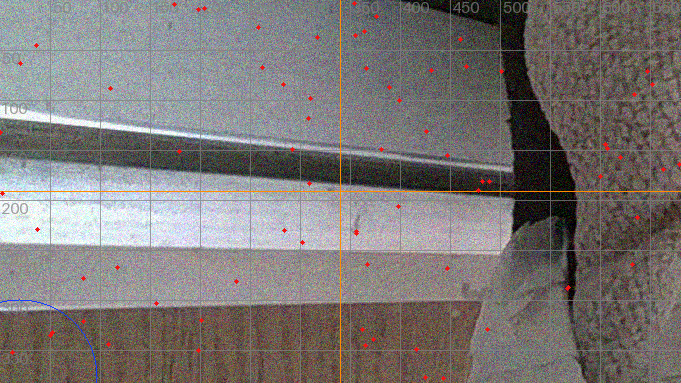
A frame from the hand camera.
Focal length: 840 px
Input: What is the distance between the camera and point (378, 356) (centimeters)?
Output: approximately 31.1 centimeters
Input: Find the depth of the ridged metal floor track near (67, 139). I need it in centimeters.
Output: approximately 17.8 centimeters
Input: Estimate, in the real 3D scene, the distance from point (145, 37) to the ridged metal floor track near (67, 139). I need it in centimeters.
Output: approximately 2.5 centimeters
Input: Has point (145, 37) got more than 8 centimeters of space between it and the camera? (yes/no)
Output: yes
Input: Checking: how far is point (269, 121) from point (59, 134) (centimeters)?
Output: approximately 4.3 centimeters
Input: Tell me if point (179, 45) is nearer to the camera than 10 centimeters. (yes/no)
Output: no
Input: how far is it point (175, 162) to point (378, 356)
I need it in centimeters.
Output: approximately 14.8 centimeters
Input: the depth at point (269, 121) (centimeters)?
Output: approximately 19.6 centimeters
